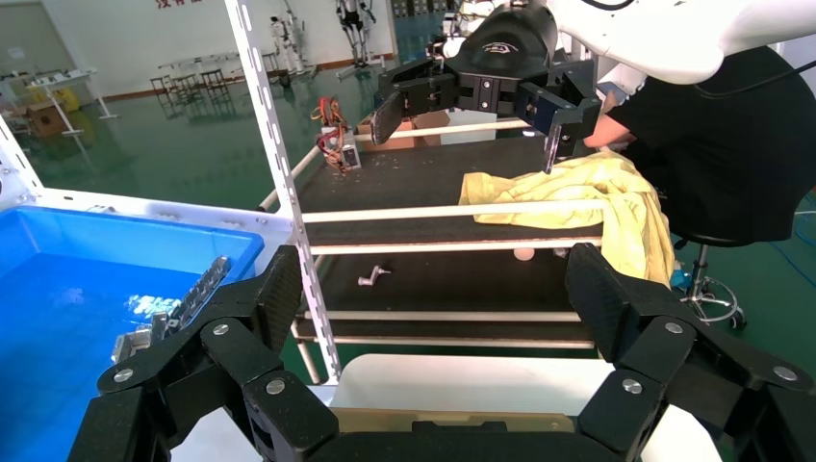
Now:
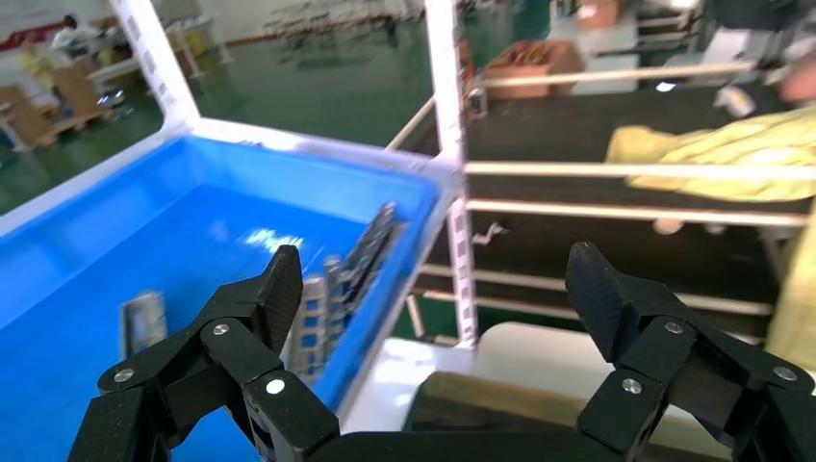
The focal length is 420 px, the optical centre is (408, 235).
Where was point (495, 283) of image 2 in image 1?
[379, 321]
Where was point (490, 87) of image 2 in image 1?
[362, 141]
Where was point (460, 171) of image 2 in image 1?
[296, 223]
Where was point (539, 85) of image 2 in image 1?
[406, 137]
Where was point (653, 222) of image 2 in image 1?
[513, 251]
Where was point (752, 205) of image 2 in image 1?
[565, 232]
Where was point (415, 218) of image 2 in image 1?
[237, 267]
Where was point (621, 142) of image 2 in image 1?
[467, 186]
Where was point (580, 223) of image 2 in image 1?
[454, 258]
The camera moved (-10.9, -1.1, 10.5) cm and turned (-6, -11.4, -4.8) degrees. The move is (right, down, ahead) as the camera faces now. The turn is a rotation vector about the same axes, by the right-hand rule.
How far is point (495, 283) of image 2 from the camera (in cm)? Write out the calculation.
In image 1: (379, 321)
Lens distortion: small
Without the rotation = (379, 321) rotated by (6, 11.4, 4.8) degrees = (457, 277)
Shift in x = 457 − 495 = -38 px
Pixels from centre = 457 − 408 = 49 px
Depth = (focal length × move right − pixels from centre × move ahead) / shift = (420 × (-10.9) − 49 × 10.5) / (-38) = (-4578 − 514.5) / (-38) = -5092.5 / (-38) = 134.0 cm
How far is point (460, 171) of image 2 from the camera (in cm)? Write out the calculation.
In image 1: (296, 223)
Lens distortion: small
Without the rotation = (296, 223) rotated by (6, 11.4, 4.8) degrees = (385, 174)
Shift in x = 385 − 460 = -75 px
Pixels from centre = 385 − 408 = -23 px
Depth = (focal length × move right − pixels from centre × move ahead) / shift = (420 × (-10.9) − (-23) × 10.5) / (-75) = (-4578 − (-241.5)) / (-75) = -4336.5 / (-75) = 57.8 cm
